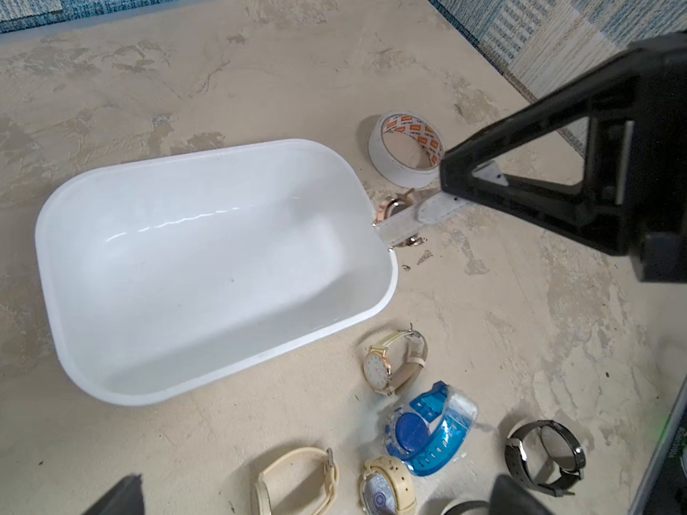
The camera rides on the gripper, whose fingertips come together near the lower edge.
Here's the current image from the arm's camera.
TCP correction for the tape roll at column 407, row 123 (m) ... 0.107 right and 0.052 up
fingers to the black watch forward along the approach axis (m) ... 0.137
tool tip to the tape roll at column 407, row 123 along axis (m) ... 0.411
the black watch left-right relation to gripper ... right
